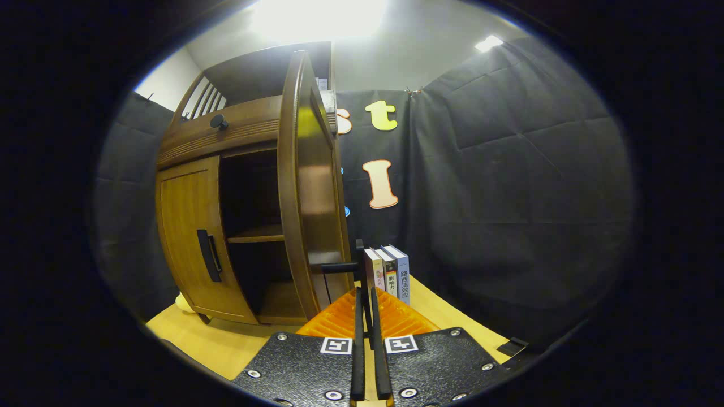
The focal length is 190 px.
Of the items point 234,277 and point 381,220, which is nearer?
point 234,277

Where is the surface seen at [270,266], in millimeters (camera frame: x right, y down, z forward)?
(-427, 309, 721)

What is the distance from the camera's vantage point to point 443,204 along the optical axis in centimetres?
81.0

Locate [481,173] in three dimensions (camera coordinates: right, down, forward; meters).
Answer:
(0.472, -0.153, 0.602)

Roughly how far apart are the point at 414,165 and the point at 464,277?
2.521 feet

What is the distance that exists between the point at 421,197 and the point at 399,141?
0.443 meters

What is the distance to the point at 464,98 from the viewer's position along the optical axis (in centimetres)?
60.9

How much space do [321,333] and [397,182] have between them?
107.9cm

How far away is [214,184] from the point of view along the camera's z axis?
309 millimetres

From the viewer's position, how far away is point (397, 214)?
3.623 feet

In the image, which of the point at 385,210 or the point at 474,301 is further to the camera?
the point at 385,210

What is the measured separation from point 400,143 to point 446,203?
0.550 m

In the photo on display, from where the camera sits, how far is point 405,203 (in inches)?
43.46

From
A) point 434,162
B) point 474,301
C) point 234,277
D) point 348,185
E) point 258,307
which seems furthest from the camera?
point 348,185

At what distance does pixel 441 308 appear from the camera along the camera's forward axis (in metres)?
0.489

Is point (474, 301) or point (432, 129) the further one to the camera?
point (432, 129)

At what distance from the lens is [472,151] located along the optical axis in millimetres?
631

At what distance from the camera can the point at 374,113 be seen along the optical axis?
3.541ft

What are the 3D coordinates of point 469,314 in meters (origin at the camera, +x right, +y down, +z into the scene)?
(0.499, 0.572, 0.604)

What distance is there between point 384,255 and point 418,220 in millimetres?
560

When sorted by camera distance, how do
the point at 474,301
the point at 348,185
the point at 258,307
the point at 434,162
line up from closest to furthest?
the point at 258,307
the point at 474,301
the point at 434,162
the point at 348,185

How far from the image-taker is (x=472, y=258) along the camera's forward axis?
2.090ft

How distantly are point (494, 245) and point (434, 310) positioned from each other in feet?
1.161
